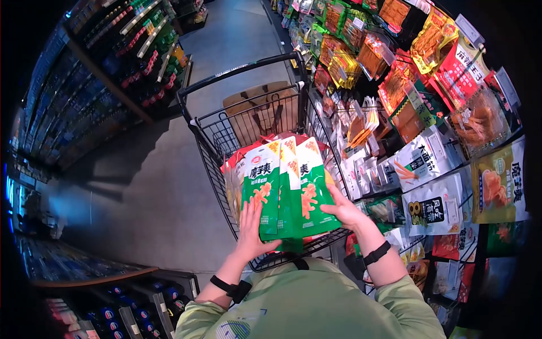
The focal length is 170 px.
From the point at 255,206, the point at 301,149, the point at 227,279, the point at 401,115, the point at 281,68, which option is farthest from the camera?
the point at 281,68

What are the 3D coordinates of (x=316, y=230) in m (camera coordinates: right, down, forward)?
(0.112, 0.148, 0.419)

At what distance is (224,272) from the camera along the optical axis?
0.368 meters

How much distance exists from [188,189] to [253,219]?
144.6 centimetres

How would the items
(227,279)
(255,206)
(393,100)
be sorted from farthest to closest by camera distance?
(393,100), (255,206), (227,279)

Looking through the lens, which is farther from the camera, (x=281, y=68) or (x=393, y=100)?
(x=281, y=68)

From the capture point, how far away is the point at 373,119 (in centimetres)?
71.9

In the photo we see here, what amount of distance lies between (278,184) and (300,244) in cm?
16.9

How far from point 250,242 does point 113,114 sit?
2.559 metres

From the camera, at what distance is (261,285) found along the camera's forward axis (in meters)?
0.369

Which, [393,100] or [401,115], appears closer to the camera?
[401,115]

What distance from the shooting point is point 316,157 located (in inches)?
18.20

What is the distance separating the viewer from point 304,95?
2.061 feet

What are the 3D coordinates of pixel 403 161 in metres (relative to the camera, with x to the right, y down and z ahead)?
(0.457, -0.036, 0.480)

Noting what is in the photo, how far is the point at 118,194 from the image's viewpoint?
5.214 ft

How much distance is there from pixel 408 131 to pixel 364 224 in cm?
50.7

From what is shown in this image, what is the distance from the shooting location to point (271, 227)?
41.2cm

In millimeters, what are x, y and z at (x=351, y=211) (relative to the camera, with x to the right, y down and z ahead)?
(183, 91, 367)

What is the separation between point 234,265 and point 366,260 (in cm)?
31.6

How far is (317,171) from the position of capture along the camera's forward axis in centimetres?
44.7

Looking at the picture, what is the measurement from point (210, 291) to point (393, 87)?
1.022 meters

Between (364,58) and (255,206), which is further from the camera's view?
(364,58)

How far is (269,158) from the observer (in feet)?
1.602
